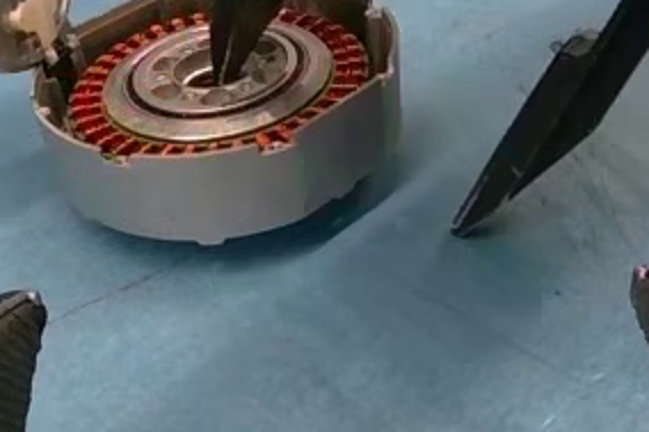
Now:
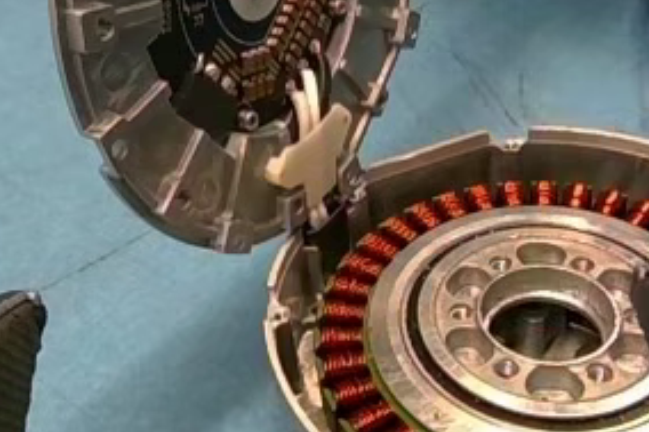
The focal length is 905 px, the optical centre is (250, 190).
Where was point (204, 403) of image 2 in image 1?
out of view
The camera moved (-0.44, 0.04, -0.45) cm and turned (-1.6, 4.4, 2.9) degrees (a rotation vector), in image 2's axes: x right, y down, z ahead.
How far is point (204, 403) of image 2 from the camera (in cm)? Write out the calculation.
In image 1: out of view, so can't triangulate
Depth by eye ≈ 17.5 cm
